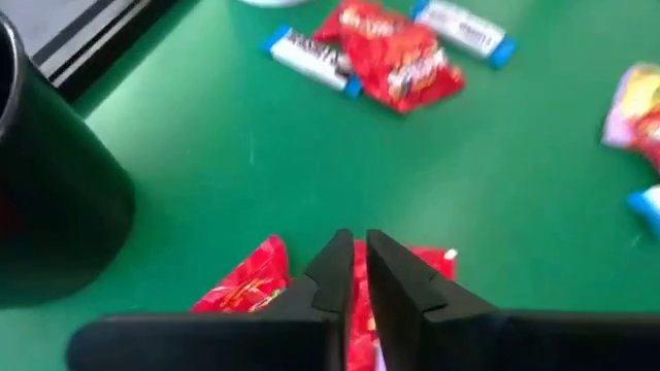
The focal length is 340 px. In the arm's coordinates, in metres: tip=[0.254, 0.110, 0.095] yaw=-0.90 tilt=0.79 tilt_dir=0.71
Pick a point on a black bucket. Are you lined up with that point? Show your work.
Black bucket: at (67, 197)
Spot straight below the gripper: (356, 293)
Offset right in the picture: about -0.139 m
Offset up in the picture: about 0.035 m
Picture right, in the arm's axes = (cos(yaw), sin(yaw)) = (cos(-0.90), sin(-0.90)) = (0.622, -0.783)
Picture up, in the arm's axes = (-sin(yaw), cos(yaw)) = (0.783, 0.622)
Move = offset right * picture right + offset up * picture up = -0.139 * (0.622, -0.783) + 0.035 * (0.783, 0.622) = (-0.059, 0.131) m
Goal = tip + move = (0.254, 0.110) + (-0.059, 0.131) = (0.195, 0.241) m
Length of the move = sqrt((-0.059)^2 + 0.131^2) = 0.144 m
Lined up (within 0.02 m)? 0.144 >= 0.02, so no
